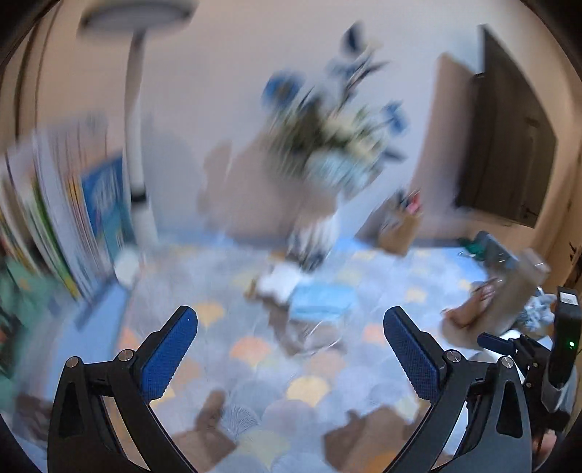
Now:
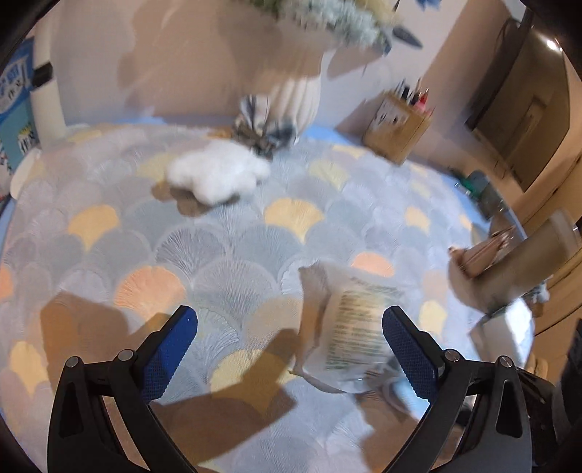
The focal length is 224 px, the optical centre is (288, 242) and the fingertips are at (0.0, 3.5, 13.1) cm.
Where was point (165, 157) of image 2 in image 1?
[246, 273]
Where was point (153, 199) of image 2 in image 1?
[245, 301]
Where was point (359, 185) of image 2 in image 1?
[369, 282]
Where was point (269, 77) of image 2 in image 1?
[305, 217]
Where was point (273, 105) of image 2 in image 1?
[310, 238]
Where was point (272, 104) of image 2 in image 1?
[309, 237]
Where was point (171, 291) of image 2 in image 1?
[264, 350]
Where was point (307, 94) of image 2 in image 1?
[331, 227]
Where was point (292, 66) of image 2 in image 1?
[319, 207]
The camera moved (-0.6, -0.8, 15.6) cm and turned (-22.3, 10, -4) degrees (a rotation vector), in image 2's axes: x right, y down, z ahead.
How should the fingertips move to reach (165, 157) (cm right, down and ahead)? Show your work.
In image 1: (246, 273)
Lens distortion: too large to triangulate
Estimated depth: about 20.4 cm
Right of the camera: about -13.4 cm
Down from the camera: about -9.3 cm
Offset = (right, down, depth) - fingertips = (-13.4, -9.3, 20.4) - (0.0, 3.5, 13.1) = (-13.4, -12.8, 7.3) cm
Between the fingers? no
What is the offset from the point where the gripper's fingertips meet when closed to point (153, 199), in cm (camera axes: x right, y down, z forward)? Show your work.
In image 1: (245, 301)
Lens distortion: too large to triangulate
Estimated depth: about 17.2 cm
Right of the camera: about -12.2 cm
Down from the camera: about -3.9 cm
Offset = (right, down, depth) - fingertips = (-12.2, -3.9, 17.2) - (0.0, 3.5, 13.1) = (-12.2, -7.4, 4.1) cm
Between the fingers? no
